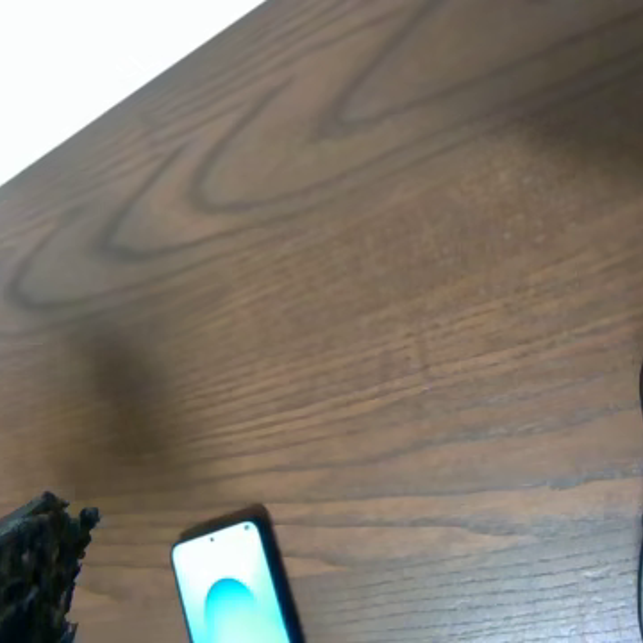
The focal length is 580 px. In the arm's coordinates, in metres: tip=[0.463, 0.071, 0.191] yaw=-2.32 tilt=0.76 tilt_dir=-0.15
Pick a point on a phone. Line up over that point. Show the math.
Phone: at (236, 601)
Where the gripper would land: (548, 463)
Offset right in the picture ≈ -0.174 m
Offset up in the picture ≈ -0.083 m
Picture right, in the arm's axes = (cos(yaw), sin(yaw)) = (cos(-2.32), sin(-2.32)) = (-0.681, -0.732)
Picture up, in the arm's axes = (-sin(yaw), cos(yaw)) = (0.732, -0.681)
Move = offset right × picture right + offset up × picture up = -0.174 × (-0.681, -0.732) + (-0.083) × (0.732, -0.681) = (0.058, 0.184) m
New position = tip + move = (0.463, 0.071) + (0.058, 0.184) = (0.521, 0.255) m
Length of the move = √(0.058² + 0.184²) = 0.193 m
Lined up before moving (within 0.02 m)? 0.193 ≥ 0.02, so no
